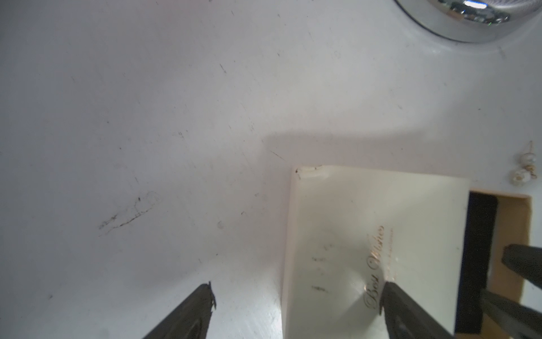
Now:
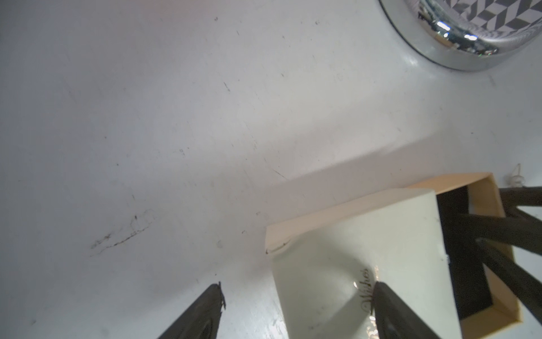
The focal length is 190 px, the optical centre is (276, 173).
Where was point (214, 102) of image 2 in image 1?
[211, 85]
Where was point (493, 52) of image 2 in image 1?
[504, 19]
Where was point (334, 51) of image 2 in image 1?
[331, 28]
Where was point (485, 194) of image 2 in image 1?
moved
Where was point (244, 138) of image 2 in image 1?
[242, 120]
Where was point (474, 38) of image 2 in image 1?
[483, 6]
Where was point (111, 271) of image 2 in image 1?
[118, 250]
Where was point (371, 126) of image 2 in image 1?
[371, 104]
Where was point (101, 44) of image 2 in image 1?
[99, 31]
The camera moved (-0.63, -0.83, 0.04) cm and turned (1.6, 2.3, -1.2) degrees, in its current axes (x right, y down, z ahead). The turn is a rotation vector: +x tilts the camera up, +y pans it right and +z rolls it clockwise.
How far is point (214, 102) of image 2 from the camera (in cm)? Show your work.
Same point in image 1: (211, 85)
Lens distortion: small, but non-square pixels can throw off triangulation
Depth by eye ≈ 12.2 cm
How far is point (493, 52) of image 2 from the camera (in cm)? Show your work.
Same point in image 1: (504, 19)
Lens distortion: small, but non-square pixels can throw off triangulation
Depth by eye ≈ 13.8 cm
